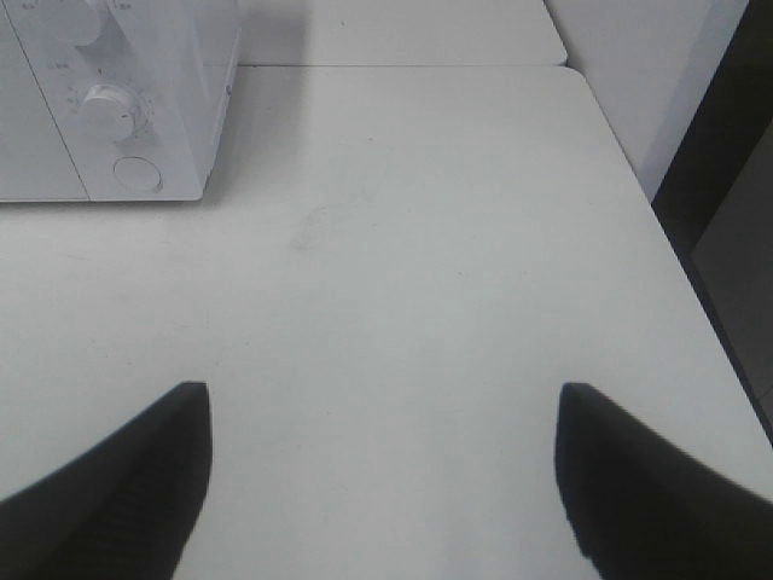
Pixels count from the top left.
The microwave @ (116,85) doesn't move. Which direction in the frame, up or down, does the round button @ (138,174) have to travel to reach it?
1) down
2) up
2
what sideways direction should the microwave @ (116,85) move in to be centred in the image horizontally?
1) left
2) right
2
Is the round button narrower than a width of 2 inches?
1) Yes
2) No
1
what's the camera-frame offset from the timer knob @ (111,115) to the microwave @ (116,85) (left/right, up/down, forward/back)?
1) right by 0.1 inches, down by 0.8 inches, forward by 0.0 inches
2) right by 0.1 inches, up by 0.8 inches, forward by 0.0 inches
2
